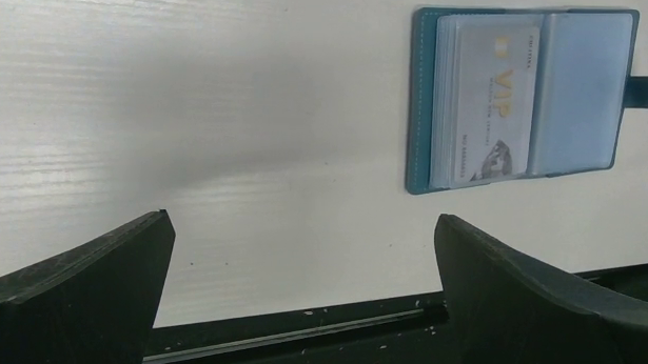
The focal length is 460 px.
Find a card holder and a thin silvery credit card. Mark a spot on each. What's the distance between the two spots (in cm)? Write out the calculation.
Card holder: pixel (525, 86), depth ≈ 26.2 cm
Thin silvery credit card: pixel (497, 48), depth ≈ 24.9 cm
Difference in the image plane ≈ 2.8 cm
Depth difference = 26.2 - 24.9 = 1.3 cm
Distance = √(difference in the image plane² + depth difference²) = √(2.8² + 1.3²) = 3.1 cm
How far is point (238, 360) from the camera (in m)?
0.268
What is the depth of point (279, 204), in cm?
24.7
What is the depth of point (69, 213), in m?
0.214
